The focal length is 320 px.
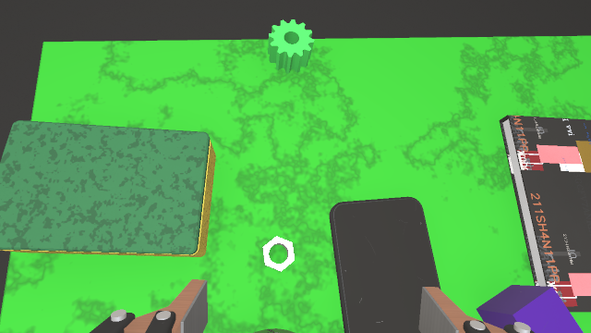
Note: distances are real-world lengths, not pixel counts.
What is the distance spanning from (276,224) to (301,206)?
2.2 centimetres

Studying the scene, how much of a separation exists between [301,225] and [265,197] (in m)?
0.032

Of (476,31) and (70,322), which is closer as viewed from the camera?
(70,322)

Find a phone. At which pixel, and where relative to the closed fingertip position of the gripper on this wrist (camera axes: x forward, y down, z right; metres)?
[381,264], offset (0.074, 0.005, 0.049)

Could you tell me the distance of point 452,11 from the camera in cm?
135.9

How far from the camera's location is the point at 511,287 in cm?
22.5

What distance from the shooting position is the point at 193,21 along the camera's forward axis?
47.16 inches

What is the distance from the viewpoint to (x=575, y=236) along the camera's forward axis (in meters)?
0.234

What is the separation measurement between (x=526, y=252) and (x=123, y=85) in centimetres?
32.5

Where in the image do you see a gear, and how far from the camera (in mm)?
(287,52), 243 mm

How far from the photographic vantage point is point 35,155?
0.600 feet

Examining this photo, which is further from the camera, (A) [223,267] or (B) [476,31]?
(B) [476,31]

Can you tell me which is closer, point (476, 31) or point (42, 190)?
point (42, 190)

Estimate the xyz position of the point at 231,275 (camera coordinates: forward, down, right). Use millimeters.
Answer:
(210, 71, -42)

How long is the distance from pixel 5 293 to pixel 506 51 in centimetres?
42.3

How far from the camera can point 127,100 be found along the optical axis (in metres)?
0.240

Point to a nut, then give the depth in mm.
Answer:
(288, 248), 209 mm

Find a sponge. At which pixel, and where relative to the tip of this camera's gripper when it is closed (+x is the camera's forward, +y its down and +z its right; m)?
(105, 190), offset (0.041, -0.047, -0.115)

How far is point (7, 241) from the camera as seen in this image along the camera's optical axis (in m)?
0.168

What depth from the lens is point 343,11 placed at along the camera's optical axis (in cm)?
129.3

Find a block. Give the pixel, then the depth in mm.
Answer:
(529, 310), 191 mm

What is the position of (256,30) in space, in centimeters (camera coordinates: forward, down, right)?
(121.6, -51.1, -14.8)
